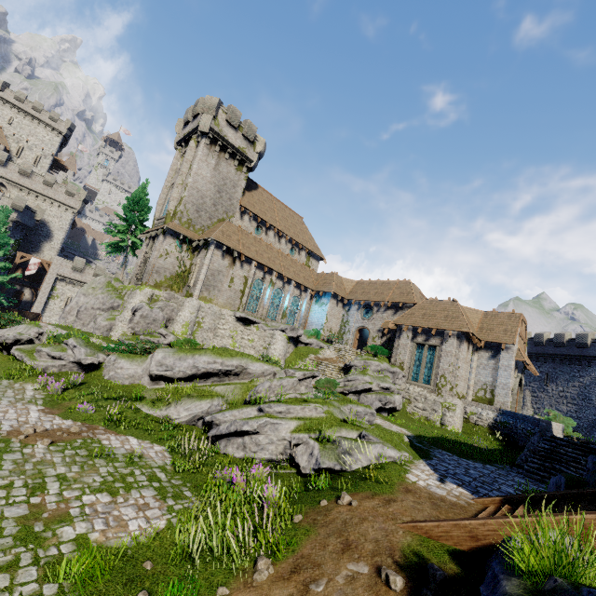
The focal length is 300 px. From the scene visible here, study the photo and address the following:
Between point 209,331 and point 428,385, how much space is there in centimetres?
1990

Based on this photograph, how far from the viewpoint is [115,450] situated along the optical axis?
10148 millimetres

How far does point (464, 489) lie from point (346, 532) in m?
4.69

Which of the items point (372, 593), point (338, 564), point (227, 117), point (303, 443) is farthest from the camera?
point (227, 117)

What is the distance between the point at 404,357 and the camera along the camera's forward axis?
90.0 feet

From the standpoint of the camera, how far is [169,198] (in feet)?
95.6

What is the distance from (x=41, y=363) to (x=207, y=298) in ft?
44.3

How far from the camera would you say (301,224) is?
4297cm

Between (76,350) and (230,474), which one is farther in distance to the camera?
(76,350)

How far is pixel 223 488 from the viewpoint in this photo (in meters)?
9.54

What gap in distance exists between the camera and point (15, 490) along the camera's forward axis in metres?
6.93

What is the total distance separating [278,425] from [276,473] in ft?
5.51

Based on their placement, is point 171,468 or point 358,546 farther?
point 171,468

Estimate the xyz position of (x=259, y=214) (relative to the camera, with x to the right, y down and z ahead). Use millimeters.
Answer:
(-4515, -9737, 34812)

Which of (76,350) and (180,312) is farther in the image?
(180,312)

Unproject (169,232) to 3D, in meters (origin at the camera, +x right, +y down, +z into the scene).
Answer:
(-12.11, -6.16, 27.97)

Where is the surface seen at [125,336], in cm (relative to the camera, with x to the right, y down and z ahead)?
(-1396, 312, 2408)

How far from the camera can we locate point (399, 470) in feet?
30.8

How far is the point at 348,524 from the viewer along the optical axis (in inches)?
266

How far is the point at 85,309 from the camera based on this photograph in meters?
27.2

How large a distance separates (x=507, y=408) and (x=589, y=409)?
70.1ft

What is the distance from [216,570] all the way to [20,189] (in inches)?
2456

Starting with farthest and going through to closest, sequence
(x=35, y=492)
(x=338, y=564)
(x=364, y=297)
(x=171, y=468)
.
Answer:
(x=364, y=297) > (x=171, y=468) > (x=35, y=492) > (x=338, y=564)
